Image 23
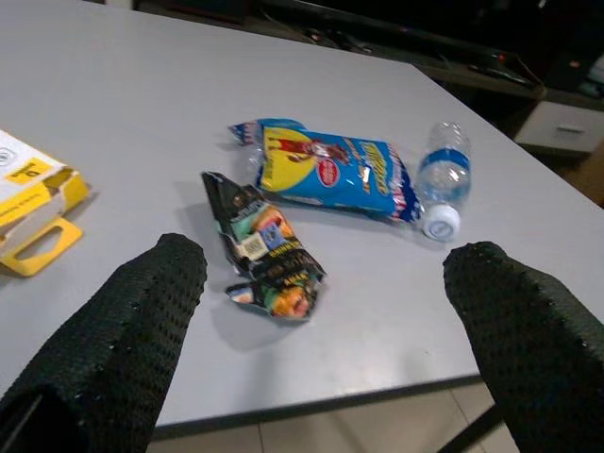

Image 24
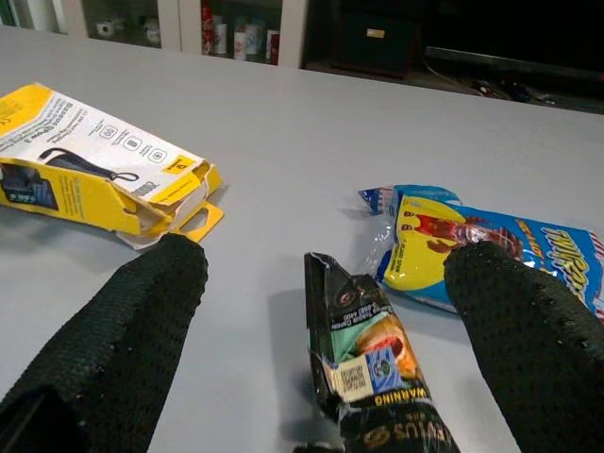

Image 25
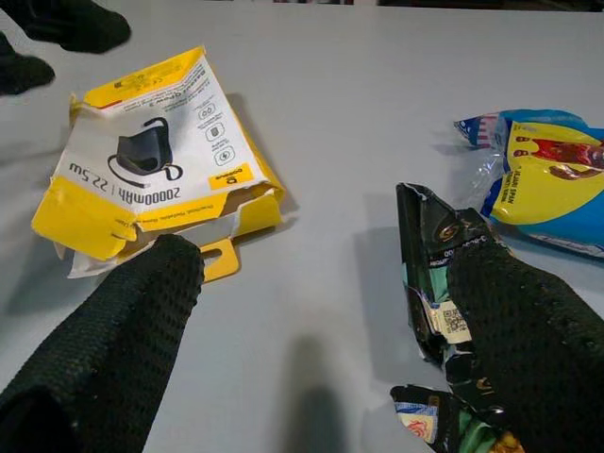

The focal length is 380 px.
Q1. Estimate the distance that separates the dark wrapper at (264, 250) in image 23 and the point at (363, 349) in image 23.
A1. 3.5 inches

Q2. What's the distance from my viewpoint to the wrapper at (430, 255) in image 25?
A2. 6.8 inches

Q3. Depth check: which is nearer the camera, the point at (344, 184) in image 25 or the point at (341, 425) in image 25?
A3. the point at (341, 425) in image 25

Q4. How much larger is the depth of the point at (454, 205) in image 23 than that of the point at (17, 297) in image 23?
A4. 6.9 inches

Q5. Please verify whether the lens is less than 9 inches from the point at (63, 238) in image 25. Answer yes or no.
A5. yes

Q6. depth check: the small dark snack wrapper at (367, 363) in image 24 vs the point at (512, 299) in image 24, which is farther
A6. the small dark snack wrapper at (367, 363) in image 24

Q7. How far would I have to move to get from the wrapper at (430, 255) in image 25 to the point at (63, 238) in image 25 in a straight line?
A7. 6.2 inches

